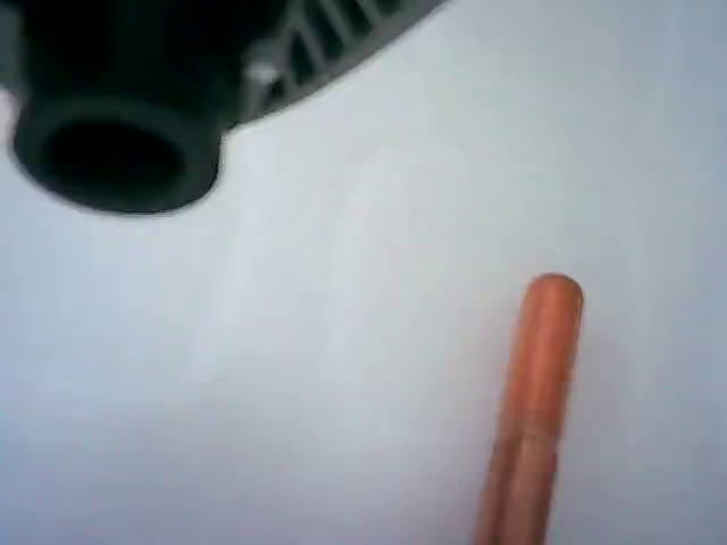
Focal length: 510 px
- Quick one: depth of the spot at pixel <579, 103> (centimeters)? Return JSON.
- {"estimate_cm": 17.3}
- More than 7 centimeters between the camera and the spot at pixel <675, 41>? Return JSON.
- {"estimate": true}
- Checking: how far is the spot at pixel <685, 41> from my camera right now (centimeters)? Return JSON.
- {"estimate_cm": 16.8}
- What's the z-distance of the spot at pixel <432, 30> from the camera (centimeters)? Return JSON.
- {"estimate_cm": 16.6}
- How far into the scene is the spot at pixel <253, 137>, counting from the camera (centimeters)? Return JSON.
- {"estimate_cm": 17.7}
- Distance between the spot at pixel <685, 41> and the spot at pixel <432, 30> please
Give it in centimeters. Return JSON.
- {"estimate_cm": 8.3}
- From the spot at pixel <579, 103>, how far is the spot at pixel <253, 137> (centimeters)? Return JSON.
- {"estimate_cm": 11.1}
